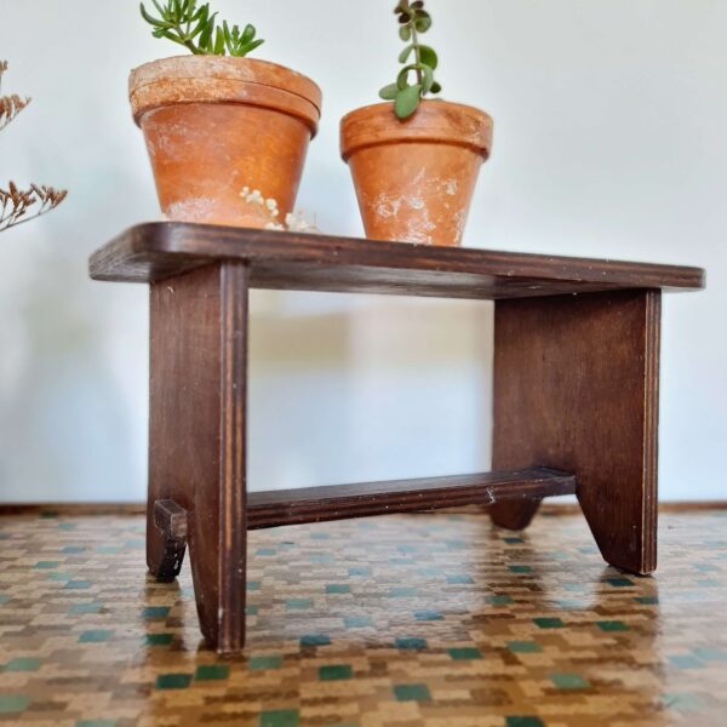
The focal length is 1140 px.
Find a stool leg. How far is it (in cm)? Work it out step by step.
Pixel: (201, 438)
Edges: (198, 270), (219, 652)
Apparent size = √((219 - 198)² + (652 - 270)²) = 383 px
Physical size ≈ 20.6 cm
Distance from the camera = focal length × physical size / apparent size = 1140 × 20.6 / 383 = 61.3 cm
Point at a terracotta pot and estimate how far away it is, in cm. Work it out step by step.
Pixel: (223, 133)
Edges: (129, 92), (303, 162)
Apparent size = √((303 - 129)² + (162 - 92)²) = 188 px
Physical size ≈ 10.8 cm
Distance from the camera = focal length × physical size / apparent size = 1140 × 10.8 / 188 = 65.5 cm
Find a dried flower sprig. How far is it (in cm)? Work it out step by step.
Pixel: (274, 213)
Edges: (241, 192), (319, 232)
Apparent size = √((319 - 241)² + (232 - 192)²) = 88 px
Physical size ≈ 5.1 cm
Distance from the camera = focal length × physical size / apparent size = 1140 × 5.1 / 88 = 66.1 cm
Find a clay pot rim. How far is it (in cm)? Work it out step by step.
Pixel: (225, 74)
Edges: (129, 79), (320, 91)
Apparent size = √((320 - 129)² + (91 - 79)²) = 191 px
Physical size ≈ 11.0 cm
Distance from the camera = focal length × physical size / apparent size = 1140 × 11.0 / 191 = 65.7 cm
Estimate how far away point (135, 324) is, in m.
0.911
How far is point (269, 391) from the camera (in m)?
0.924
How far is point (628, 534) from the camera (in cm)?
75.0
